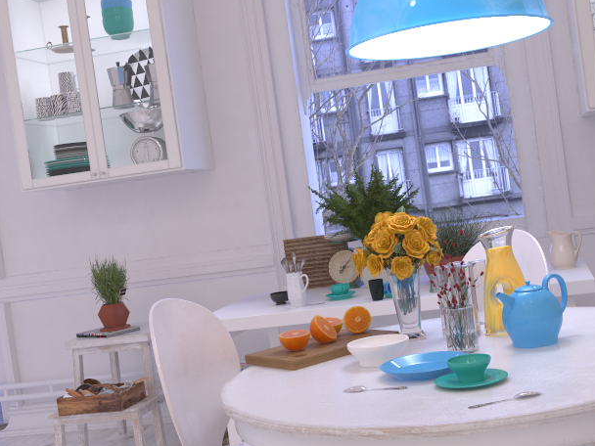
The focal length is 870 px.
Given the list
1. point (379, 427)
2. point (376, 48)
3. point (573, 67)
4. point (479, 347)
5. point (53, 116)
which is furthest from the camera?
point (53, 116)

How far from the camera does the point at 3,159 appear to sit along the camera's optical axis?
4.68 meters

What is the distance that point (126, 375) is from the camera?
177 inches

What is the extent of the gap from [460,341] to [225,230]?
99.5 inches

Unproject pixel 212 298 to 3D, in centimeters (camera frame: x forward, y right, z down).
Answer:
(443, -42, 38)

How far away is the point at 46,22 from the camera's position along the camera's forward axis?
4.13 m

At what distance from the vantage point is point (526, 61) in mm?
3988

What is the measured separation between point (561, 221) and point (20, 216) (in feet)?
9.08

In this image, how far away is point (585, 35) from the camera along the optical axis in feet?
11.5

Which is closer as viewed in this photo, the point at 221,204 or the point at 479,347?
the point at 479,347

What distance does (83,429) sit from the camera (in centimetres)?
401

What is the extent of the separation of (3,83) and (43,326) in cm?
128

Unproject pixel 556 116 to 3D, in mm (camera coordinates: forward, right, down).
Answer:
(3921, 1196, -491)

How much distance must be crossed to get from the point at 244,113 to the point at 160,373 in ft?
8.56

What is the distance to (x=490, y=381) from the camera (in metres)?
1.64

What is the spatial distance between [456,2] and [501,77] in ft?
17.6

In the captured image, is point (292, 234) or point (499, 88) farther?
point (499, 88)

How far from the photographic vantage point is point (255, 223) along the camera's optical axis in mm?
4347

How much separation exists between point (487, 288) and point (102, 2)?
2627mm

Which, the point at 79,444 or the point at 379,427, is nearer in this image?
the point at 379,427

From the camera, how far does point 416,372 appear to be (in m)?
1.77

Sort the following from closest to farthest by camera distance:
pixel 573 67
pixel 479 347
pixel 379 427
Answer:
pixel 379 427, pixel 479 347, pixel 573 67

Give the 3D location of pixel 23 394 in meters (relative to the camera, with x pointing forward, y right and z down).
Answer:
(4.68, -1.41, 0.89)
